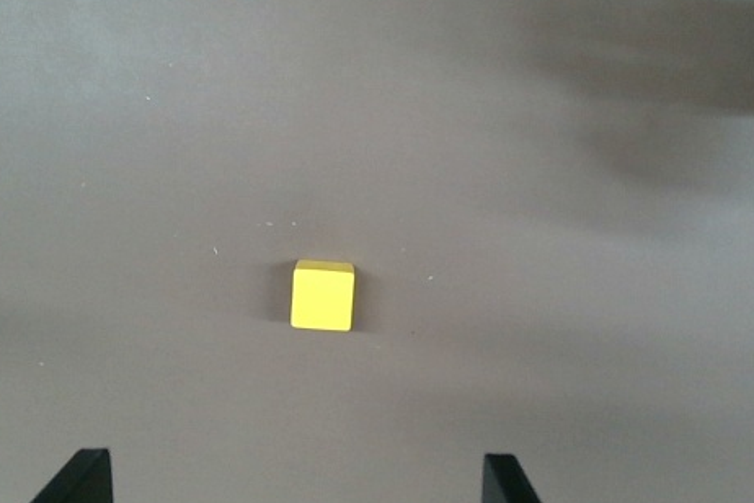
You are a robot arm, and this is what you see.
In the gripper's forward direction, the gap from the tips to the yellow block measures 34.9 cm.
